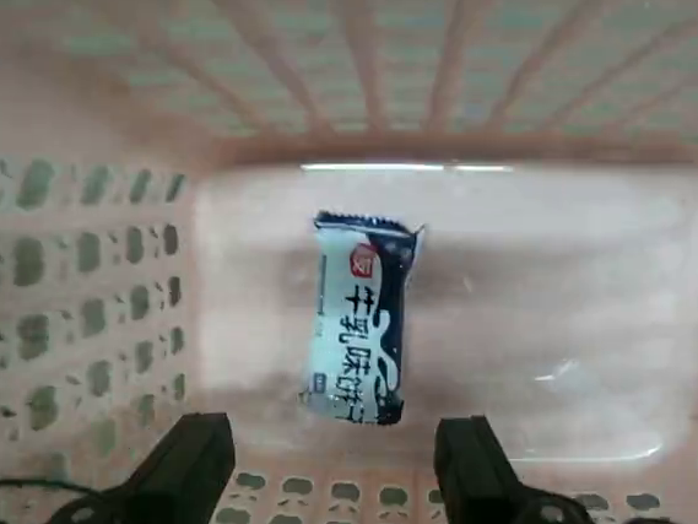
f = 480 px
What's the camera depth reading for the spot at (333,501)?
approximately 207 mm

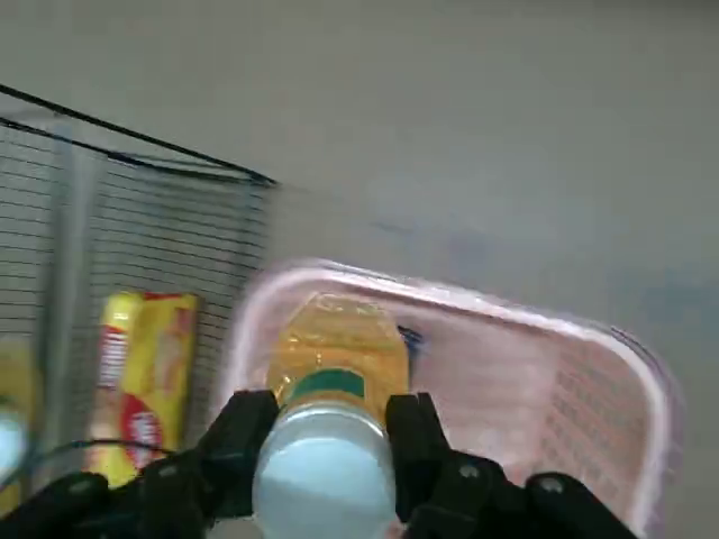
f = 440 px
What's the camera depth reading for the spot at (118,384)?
approximately 420 mm

